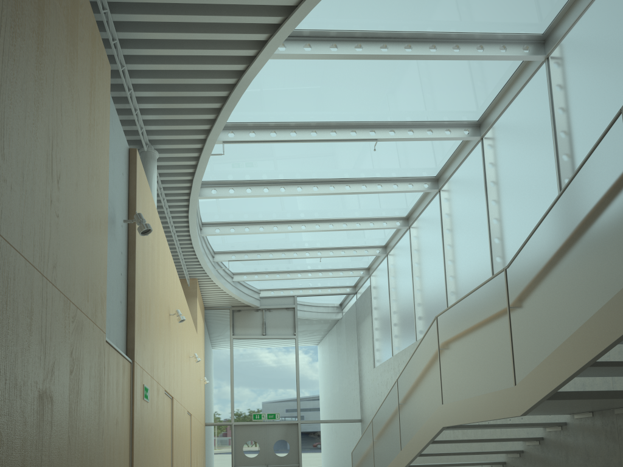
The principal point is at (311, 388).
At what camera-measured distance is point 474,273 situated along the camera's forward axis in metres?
8.34

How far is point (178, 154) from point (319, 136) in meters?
2.07

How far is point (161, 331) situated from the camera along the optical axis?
6.41 meters

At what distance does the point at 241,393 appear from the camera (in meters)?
15.5

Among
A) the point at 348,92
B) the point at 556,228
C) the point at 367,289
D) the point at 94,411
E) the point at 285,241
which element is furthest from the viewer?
the point at 367,289

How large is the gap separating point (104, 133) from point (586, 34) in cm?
529

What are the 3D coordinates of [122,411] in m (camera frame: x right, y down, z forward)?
(-1.57, 0.20, 4.28)

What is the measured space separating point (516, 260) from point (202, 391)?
10940mm

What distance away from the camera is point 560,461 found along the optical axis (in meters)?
6.14

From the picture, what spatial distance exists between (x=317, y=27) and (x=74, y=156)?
413cm

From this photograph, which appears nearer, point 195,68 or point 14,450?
point 14,450

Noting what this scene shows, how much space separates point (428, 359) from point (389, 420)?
1.83m

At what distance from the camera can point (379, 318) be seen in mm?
13794

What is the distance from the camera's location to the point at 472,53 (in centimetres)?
618

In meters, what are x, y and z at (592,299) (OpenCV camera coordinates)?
(1.79, -0.56, 3.29)

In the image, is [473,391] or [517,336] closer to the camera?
[517,336]

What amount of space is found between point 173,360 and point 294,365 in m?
8.41

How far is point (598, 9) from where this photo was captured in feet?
17.8

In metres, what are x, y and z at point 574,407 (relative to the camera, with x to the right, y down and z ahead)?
(2.44, 0.18, 4.79)

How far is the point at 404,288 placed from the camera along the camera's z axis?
1178 centimetres

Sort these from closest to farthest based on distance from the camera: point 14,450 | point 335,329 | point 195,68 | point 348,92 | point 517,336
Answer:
point 14,450, point 517,336, point 195,68, point 348,92, point 335,329

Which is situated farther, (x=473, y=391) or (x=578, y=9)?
(x=578, y=9)

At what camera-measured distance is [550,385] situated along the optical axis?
370cm
